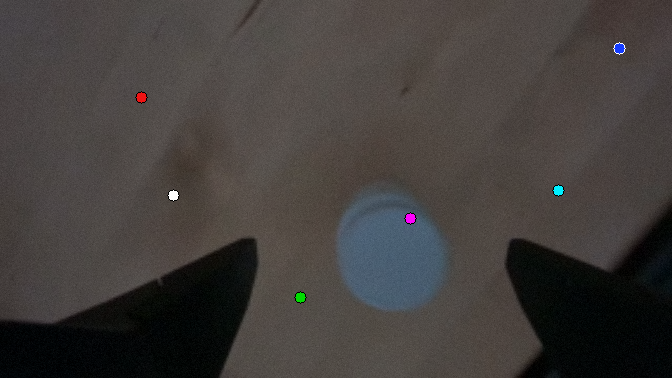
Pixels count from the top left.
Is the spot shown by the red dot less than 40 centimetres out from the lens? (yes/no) Yes
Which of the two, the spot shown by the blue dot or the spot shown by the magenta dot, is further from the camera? The spot shown by the blue dot
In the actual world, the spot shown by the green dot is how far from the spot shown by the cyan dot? 13.8 centimetres
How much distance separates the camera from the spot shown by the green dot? 17.5 centimetres
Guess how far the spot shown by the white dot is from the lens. 17.3 centimetres
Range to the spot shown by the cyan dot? 16.2 centimetres
